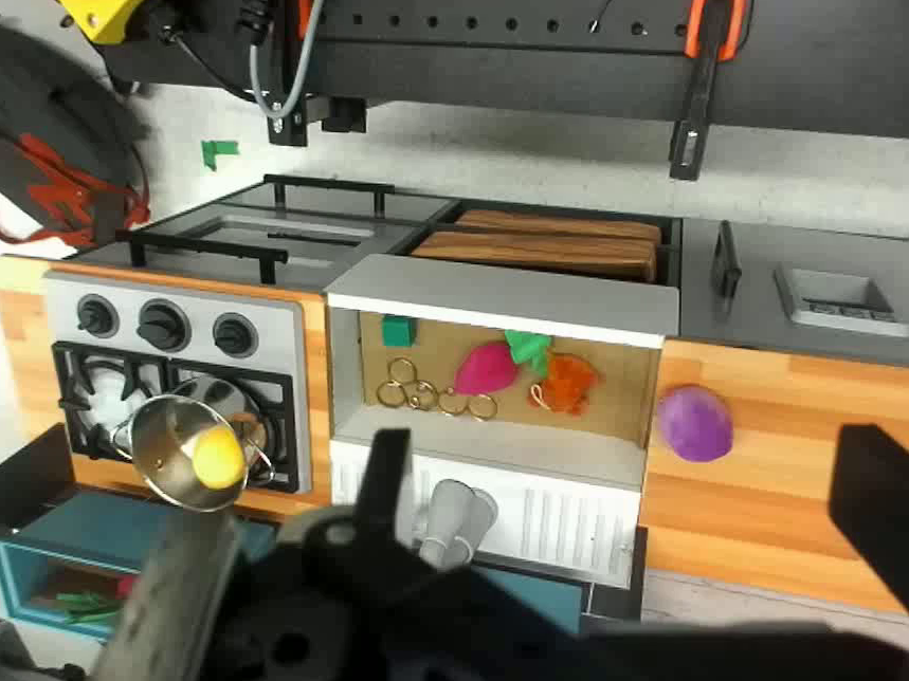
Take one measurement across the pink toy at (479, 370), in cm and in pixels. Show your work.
Actual size ≈ 6.6 cm
Endpoints: (455, 378), (512, 361)
Size in the image = √((512 − 455)² + (378 − 361)²) = 59 px
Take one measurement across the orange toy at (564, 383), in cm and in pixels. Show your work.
Actual size ≈ 6.5 cm
Endpoints: (552, 410), (578, 357)
Size in the image = √((578 − 552)² + (410 − 357)²) = 59 px
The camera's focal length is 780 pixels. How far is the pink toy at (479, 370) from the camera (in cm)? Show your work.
Distance from the camera = focal length × actual size ÷ size in the image = 780 × 6.6 ÷ 59 = 87.3 cm
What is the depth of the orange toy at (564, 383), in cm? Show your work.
Distance from the camera = focal length × actual size ÷ size in the image = 780 × 6.5 ÷ 59 = 85.9 cm
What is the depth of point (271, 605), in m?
0.111
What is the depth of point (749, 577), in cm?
76.5
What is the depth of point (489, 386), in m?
0.831
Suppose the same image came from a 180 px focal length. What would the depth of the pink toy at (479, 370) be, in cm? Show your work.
Distance from the camera = focal length × actual size ÷ size in the image = 180 × 6.6 ÷ 59 = 20.1 cm
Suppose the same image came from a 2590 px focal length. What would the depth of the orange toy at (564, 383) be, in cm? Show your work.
Distance from the camera = focal length × actual size ÷ size in the image = 2590 × 6.5 ÷ 59 = 285.3 cm
